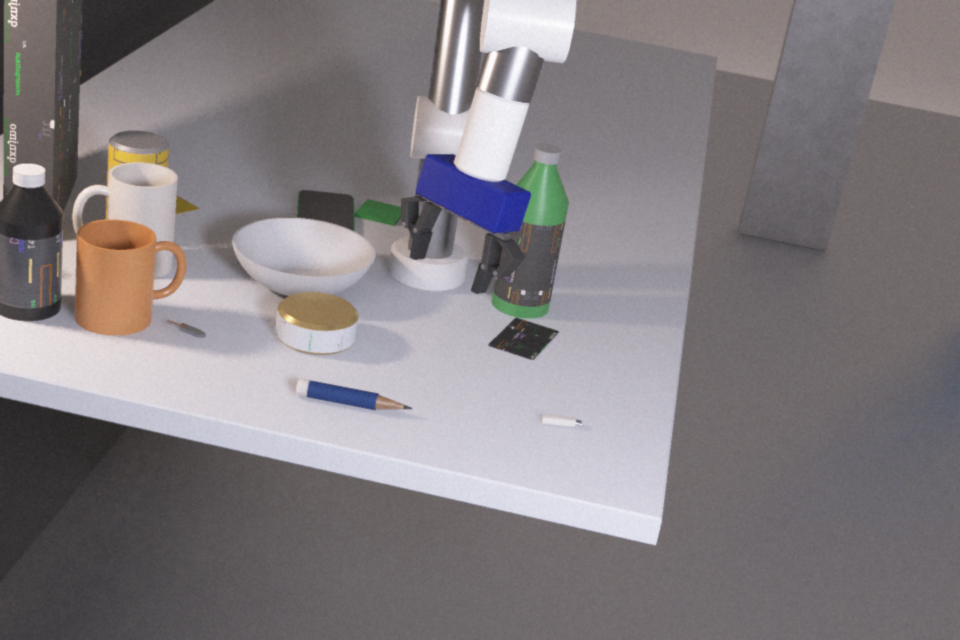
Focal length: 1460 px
[request] the depth at the plug near 560,420?
[reply] 145 centimetres
[request] How far from the camera would you say the mug near 119,276 is?
[reply] 145 centimetres
[request] Next: the marker near 346,395 or the bowl near 302,255, which is closer to the camera?
[reply] The marker
[request] Say which is more distant from the camera: the spot at 453,193 or the spot at 410,267.
[reply] The spot at 410,267
[request] Tell me how far it is between the bowl near 302,255 and the marker near 346,395.
[reply] 33 centimetres
[request] Estimate depth: the spot at 188,133.
[reply] 203 centimetres
[request] Measure the plug near 560,420 to the mug near 119,276, straight line.
[reply] 46 centimetres
[request] Which object lies further away from the lens, the spot at 875,53 or the spot at 186,7?
[reply] The spot at 875,53
